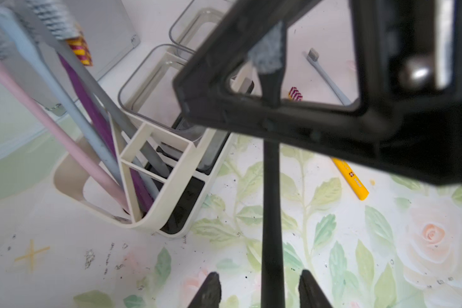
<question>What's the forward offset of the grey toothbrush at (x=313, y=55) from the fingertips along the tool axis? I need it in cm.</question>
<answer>around 33.7 centimeters</answer>
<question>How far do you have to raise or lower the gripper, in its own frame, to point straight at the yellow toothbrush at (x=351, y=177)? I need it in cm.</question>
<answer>down: 5.7 centimeters</answer>
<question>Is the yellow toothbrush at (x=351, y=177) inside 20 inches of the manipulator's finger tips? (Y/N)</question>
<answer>Y</answer>
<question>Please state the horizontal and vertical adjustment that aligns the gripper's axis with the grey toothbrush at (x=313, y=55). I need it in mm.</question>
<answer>right: 88 millimeters, up: 80 millimeters</answer>
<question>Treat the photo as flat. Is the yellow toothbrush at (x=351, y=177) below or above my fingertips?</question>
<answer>above</answer>
